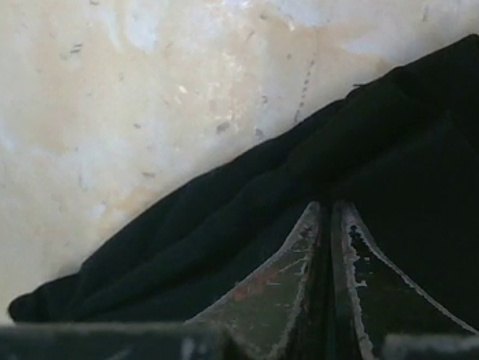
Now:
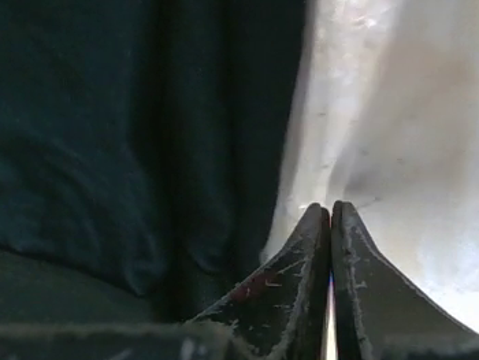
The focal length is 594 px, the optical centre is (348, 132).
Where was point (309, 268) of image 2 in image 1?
on the gripper
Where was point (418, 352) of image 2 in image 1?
on the gripper
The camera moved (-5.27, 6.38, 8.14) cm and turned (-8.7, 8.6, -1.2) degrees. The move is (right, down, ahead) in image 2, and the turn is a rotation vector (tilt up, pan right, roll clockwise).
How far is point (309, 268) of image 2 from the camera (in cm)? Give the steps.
Match in image 1: it moves with the camera, so can't triangulate
Depth ≈ 9.9 cm
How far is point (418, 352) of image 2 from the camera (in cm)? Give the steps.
Match in image 1: it moves with the camera, so can't triangulate
Depth ≈ 3.3 cm
